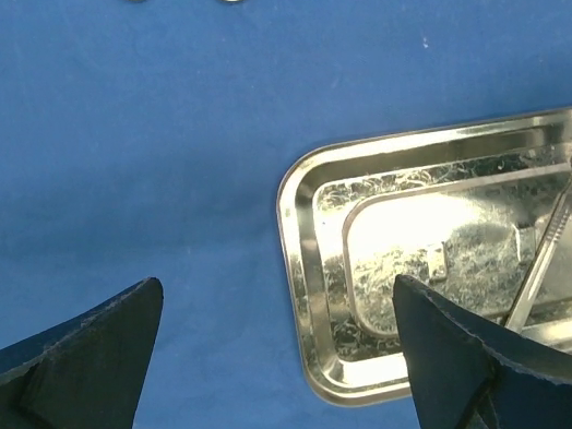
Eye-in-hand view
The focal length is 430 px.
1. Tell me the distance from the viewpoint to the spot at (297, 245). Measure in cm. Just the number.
24.9
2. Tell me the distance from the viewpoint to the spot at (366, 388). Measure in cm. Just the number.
27.3
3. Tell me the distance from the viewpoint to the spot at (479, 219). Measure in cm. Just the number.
25.7
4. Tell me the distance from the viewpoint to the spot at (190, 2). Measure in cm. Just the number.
21.9
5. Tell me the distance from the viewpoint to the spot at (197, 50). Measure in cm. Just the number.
22.4
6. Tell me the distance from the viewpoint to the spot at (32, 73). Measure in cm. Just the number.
22.0
